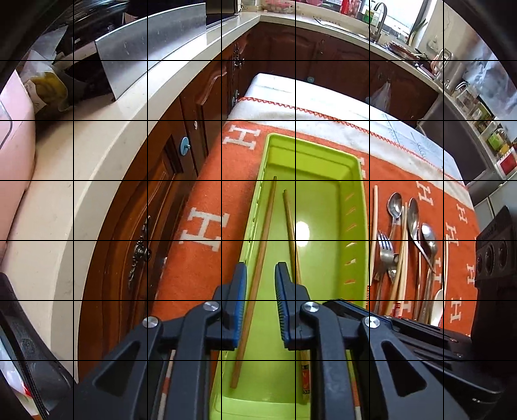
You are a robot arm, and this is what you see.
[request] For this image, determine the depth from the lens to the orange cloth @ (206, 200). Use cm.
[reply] That's 22.3 cm.
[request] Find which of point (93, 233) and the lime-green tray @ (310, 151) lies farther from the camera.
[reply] The lime-green tray @ (310, 151) is the farther one.
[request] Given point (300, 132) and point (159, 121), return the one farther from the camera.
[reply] That would be point (300, 132).
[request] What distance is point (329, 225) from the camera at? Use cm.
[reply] Looks like 22.5 cm.
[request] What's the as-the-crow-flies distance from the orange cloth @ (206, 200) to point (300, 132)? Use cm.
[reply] It's about 18.6 cm.
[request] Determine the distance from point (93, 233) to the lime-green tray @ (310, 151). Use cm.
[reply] About 24.8 cm, straight-line.
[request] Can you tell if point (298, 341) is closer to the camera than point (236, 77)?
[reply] Yes
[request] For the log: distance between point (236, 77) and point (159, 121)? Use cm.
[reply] Looks like 50.1 cm.
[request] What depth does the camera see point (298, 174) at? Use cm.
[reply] It's roughly 25.0 cm from the lens.
